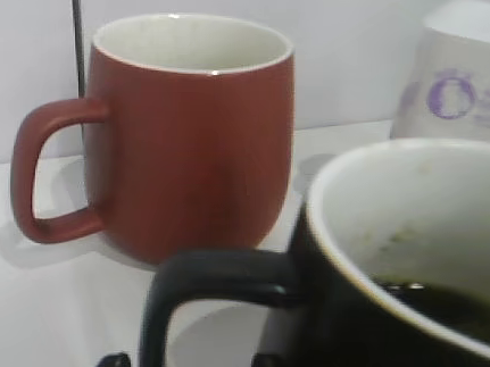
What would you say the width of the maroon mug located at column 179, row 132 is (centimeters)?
Roughly 10.5 centimeters
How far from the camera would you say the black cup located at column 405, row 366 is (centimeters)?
Roughly 9.0 centimeters
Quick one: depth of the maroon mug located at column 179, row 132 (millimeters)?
Roughly 196 millimeters
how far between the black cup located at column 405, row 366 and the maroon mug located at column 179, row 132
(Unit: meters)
Roughly 0.127 meters
